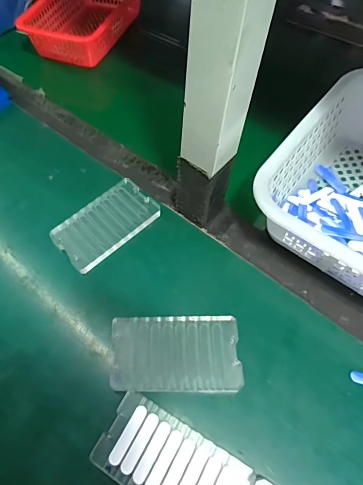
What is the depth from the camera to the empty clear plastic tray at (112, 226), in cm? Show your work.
Edge pixels: (68, 259), (150, 197)
Physical size across the view ≈ 12.3 cm
Size in pixels = √((150 − 68)² + (259 − 197)²) = 103 px
Focal length ≈ 350 px
Distance from the camera = focal length × physical size ÷ size in pixels = 350 × 12.3 ÷ 103 = 41.8 cm
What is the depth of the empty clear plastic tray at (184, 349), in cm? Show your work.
Edge pixels: (111, 365), (242, 365)
Physical size across the view ≈ 12.7 cm
Size in pixels = 242 − 111 = 131 px
Distance from the camera = focal length × physical size ÷ size in pixels = 350 × 12.7 ÷ 131 = 33.9 cm
